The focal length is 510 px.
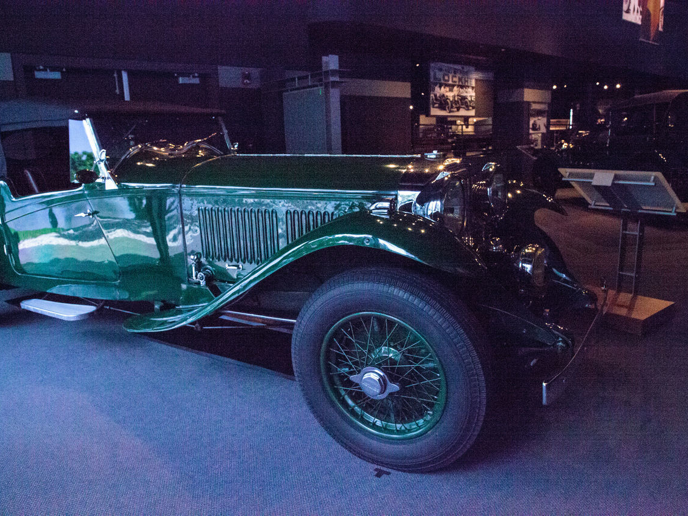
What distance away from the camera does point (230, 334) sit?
350 centimetres

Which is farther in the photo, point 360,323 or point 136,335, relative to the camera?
point 136,335

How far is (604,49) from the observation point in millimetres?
14415

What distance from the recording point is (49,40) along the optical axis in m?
6.61

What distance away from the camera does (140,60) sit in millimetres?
7415

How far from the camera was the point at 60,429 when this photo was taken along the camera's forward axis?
249cm

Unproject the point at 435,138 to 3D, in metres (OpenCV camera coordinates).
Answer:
(2.07, -2.72, 11.55)

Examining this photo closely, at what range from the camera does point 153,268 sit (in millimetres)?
3112

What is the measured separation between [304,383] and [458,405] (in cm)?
68

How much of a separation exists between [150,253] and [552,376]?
7.57 ft

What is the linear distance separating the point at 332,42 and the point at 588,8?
815 centimetres

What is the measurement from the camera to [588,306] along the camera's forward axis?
2.80m

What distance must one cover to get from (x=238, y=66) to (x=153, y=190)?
636 cm

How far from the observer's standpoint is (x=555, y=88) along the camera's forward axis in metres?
20.2

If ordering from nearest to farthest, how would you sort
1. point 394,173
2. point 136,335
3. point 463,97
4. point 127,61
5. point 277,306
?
point 394,173 < point 277,306 < point 136,335 < point 127,61 < point 463,97

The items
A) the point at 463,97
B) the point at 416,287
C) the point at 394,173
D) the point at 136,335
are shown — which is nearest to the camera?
the point at 416,287

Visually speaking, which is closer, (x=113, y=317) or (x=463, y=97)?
(x=113, y=317)

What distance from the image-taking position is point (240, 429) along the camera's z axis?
8.09 feet

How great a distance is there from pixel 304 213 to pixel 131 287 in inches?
50.9

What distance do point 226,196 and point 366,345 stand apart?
1245 millimetres

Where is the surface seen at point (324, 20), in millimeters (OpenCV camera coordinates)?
(-337, -4002, 8603)

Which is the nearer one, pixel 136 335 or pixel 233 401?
pixel 233 401

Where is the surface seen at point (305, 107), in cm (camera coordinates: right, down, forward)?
(-64, -253, 857)
